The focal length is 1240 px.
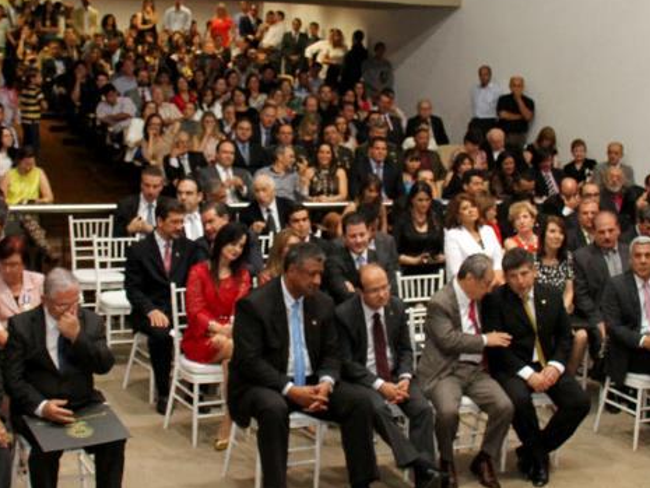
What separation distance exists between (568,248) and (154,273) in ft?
10.2

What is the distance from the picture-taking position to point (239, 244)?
5.89 metres

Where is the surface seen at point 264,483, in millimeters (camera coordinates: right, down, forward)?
(-245, 970, 5026)

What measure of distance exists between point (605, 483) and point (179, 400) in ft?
6.67

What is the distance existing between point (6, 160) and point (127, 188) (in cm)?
218

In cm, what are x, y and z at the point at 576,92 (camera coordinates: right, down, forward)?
(231, -139, 1150)

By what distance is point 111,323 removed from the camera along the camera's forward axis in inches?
302

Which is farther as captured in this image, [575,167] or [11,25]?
[11,25]

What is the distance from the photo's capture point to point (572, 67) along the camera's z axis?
11.5 m

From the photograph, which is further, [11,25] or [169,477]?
[11,25]

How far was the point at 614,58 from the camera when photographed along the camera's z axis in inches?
434

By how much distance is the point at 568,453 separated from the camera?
20.1ft

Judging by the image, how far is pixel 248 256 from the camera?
20.3 ft

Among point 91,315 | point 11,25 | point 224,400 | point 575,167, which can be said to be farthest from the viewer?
point 11,25

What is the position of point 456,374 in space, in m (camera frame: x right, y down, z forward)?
(0.60, 0.59, 5.68)

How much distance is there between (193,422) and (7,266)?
120cm

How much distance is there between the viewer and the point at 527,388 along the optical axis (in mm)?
5656

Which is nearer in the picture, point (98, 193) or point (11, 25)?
point (98, 193)

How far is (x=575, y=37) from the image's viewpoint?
1151 centimetres

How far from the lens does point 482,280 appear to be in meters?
5.61

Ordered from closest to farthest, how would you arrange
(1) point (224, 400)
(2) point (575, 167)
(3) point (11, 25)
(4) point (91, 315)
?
(4) point (91, 315), (1) point (224, 400), (2) point (575, 167), (3) point (11, 25)

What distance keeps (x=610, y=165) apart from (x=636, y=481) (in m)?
4.82

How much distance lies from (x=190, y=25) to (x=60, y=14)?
172cm
